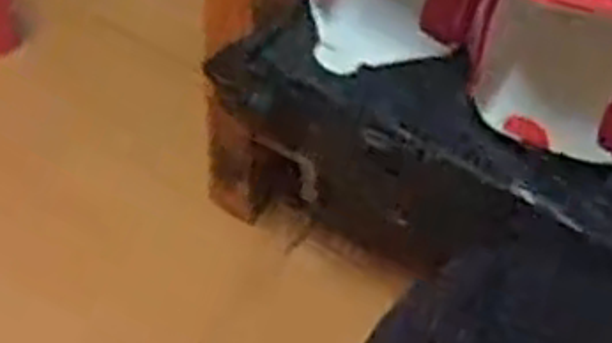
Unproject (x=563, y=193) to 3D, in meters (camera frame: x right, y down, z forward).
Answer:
(0.132, 0.011, 0.606)

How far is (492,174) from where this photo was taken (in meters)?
0.618

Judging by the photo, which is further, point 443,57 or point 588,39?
point 443,57

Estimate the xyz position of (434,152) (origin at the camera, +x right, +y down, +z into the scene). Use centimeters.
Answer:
(6.9, -1.0, 62.9)

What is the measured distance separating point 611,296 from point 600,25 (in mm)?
140

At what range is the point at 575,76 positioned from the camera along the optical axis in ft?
1.890

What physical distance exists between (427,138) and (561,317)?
0.115 metres

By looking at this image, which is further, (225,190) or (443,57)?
(225,190)

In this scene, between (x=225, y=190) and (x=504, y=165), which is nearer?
(x=504, y=165)

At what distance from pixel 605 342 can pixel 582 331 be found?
1.2 cm

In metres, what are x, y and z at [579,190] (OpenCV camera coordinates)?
(0.140, 0.009, 0.604)

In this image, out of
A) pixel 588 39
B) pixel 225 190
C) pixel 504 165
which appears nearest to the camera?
pixel 588 39

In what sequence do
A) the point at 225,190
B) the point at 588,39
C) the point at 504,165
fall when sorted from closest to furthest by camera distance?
1. the point at 588,39
2. the point at 504,165
3. the point at 225,190

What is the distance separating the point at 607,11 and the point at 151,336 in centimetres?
36.6

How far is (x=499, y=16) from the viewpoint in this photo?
1.904 ft

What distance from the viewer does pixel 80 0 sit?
3.172 feet

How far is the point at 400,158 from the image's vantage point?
0.641 metres

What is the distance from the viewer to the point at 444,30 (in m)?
0.639

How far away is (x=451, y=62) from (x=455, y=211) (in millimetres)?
83

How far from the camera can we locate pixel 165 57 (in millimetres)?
910

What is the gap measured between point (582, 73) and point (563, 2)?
0.123 feet

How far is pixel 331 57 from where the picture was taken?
66.9 centimetres

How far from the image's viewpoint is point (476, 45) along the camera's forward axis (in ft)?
2.032
